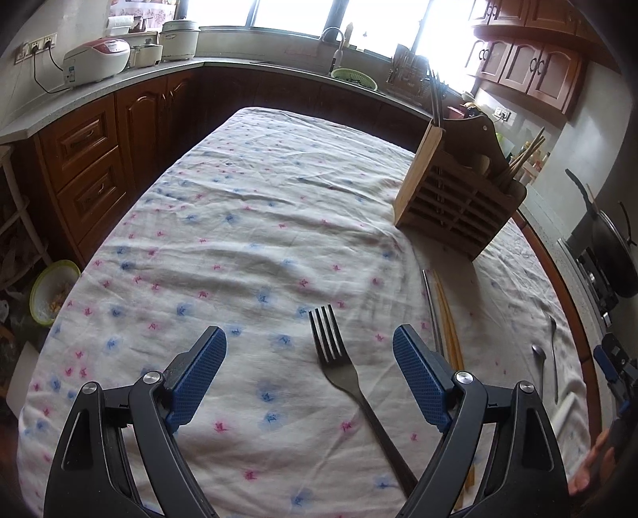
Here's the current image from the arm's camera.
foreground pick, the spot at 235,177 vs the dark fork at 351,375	The dark fork at 351,375.
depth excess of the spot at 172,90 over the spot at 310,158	49.7 cm.
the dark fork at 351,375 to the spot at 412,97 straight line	184.0 cm.
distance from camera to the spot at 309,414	13.6 cm.
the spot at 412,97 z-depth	133.0 cm.
